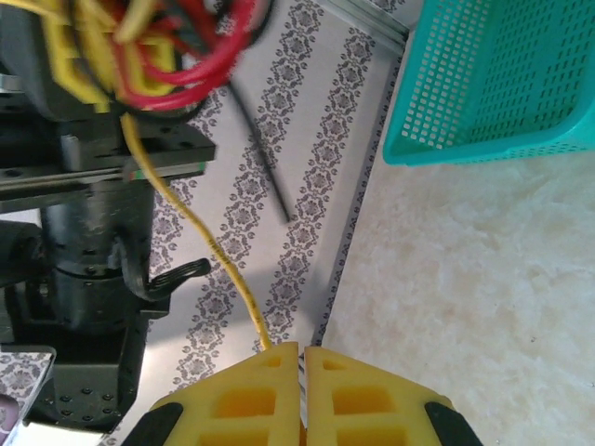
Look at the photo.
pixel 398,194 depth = 62.3 cm
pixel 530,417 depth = 33.9 cm
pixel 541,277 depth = 36.7 cm
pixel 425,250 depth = 52.7 cm
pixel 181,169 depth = 18.2 cm
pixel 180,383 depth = 67.9 cm
